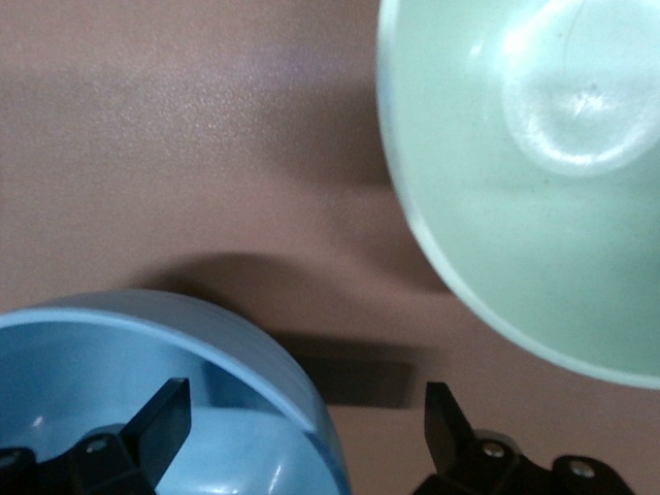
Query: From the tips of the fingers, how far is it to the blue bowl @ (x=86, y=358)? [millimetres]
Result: 85
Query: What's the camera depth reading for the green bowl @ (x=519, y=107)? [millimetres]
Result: 121
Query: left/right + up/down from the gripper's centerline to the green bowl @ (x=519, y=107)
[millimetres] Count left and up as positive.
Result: (-67, 109)
